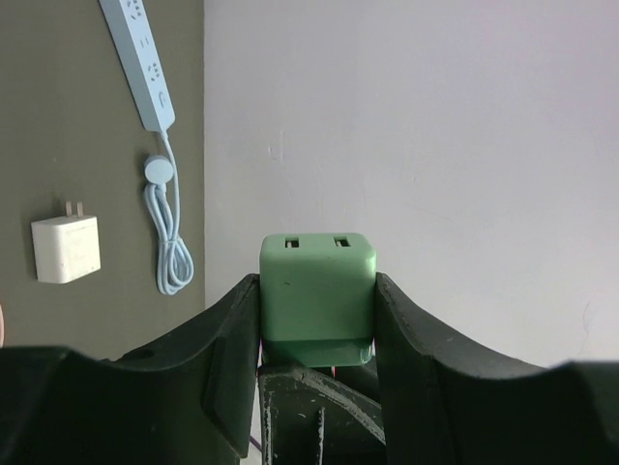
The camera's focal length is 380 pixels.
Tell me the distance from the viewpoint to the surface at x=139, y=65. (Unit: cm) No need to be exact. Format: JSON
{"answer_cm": 45}

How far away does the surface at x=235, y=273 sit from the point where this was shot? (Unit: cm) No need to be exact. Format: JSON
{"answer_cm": 79}

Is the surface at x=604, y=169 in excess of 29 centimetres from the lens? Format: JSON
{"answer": true}

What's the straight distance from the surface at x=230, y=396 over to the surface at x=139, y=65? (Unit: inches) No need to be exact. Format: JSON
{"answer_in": 19}

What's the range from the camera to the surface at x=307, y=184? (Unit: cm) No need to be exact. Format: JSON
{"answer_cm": 74}

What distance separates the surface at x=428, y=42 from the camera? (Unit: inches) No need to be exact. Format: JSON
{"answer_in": 26}

